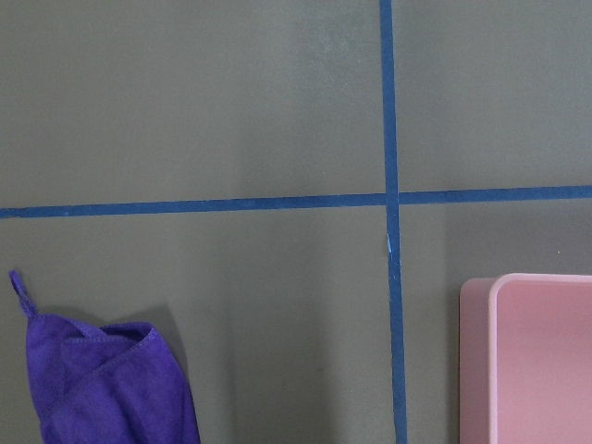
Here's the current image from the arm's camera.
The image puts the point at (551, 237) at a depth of 33.9 cm.
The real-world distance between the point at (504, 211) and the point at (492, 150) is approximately 5.1 cm.
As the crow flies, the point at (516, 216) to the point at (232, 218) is 23.3 cm.
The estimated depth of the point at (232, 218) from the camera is 37.1 cm.
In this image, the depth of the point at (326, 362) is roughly 35.3 cm.
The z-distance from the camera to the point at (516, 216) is 34.3 cm.
